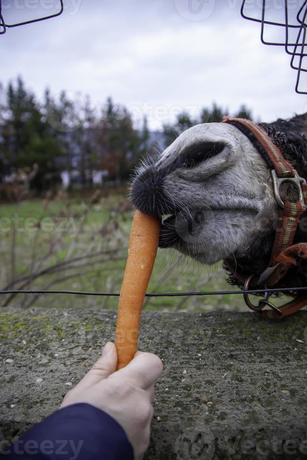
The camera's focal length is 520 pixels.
Under 21 centimetres from the camera, the spot at pixel [177, 199]? Reply YES or NO.
Answer: NO.
camera to the orange carrot distance pls
A rough figure will do. Write numbers in words.
Answer: Fifty-two centimetres.
What depth does the camera see the spot at pixel [84, 359] at? A rough figure will do. Write numbers in words.
Answer: Fifty-seven centimetres.
